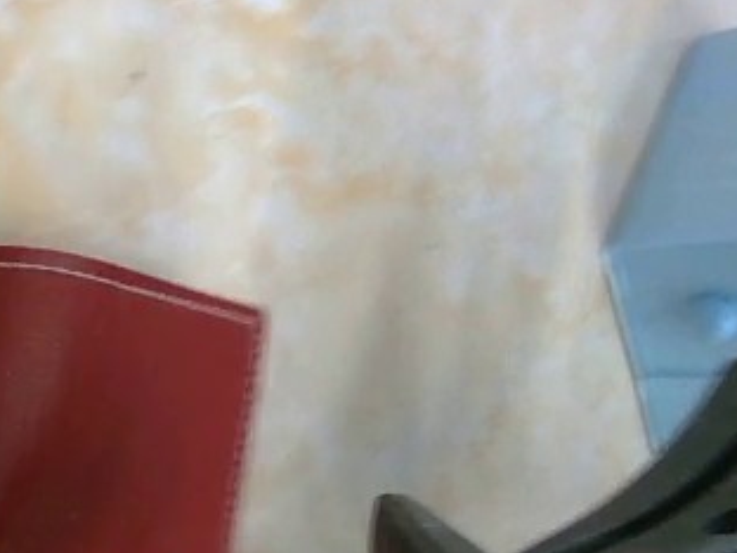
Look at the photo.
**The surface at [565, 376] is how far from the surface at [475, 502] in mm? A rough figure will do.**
83 millimeters

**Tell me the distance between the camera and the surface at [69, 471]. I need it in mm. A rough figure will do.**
142 millimeters

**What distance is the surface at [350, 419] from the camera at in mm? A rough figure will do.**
266 millimeters

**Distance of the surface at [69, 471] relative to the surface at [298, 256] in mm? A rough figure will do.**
112 millimeters

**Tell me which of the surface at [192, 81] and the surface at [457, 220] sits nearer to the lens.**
the surface at [192, 81]

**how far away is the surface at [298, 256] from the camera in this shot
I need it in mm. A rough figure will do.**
246 millimeters

